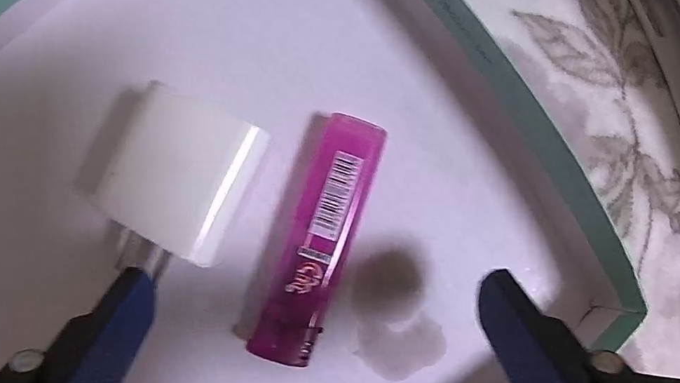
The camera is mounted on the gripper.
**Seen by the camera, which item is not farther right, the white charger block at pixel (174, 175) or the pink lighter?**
the white charger block

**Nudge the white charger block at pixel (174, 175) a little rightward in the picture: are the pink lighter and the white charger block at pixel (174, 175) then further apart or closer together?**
closer together

